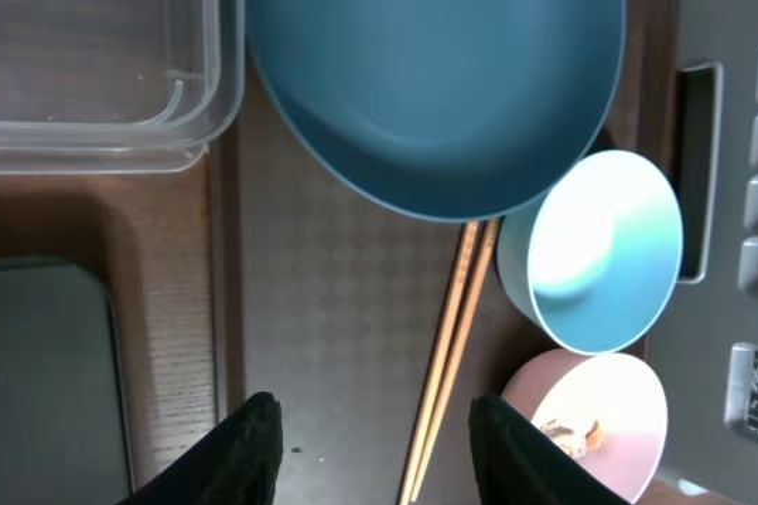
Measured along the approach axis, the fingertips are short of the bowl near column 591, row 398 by 17.3cm.
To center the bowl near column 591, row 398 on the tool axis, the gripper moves 15.3cm right and 15.8cm down.
